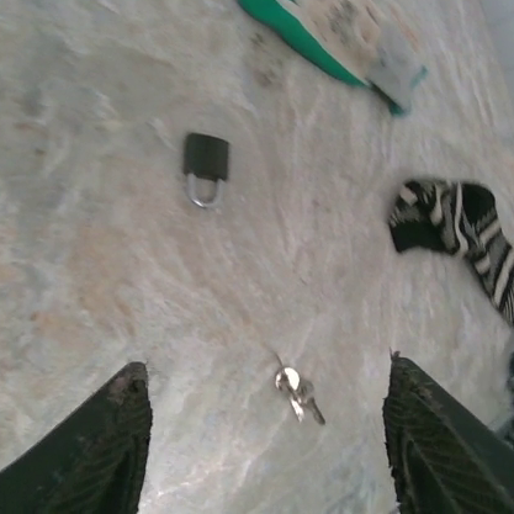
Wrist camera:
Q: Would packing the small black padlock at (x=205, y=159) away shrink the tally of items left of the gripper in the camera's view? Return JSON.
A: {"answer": "yes"}
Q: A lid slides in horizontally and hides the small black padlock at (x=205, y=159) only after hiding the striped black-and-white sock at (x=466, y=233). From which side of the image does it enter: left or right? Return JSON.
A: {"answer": "right"}
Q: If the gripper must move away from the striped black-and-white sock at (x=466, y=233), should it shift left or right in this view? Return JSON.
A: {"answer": "left"}
